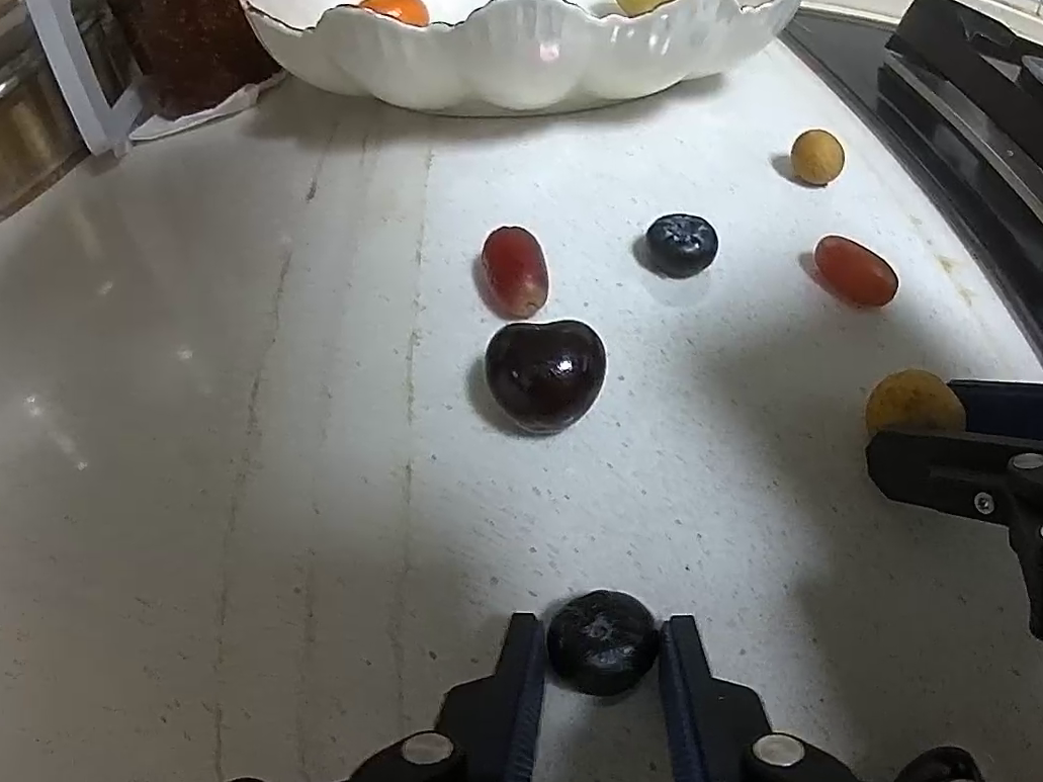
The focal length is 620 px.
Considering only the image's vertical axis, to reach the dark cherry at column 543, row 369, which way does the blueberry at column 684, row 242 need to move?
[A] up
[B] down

[B]

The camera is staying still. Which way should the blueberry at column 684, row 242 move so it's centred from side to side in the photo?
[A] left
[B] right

[A]

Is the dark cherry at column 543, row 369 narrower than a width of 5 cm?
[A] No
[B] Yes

[B]

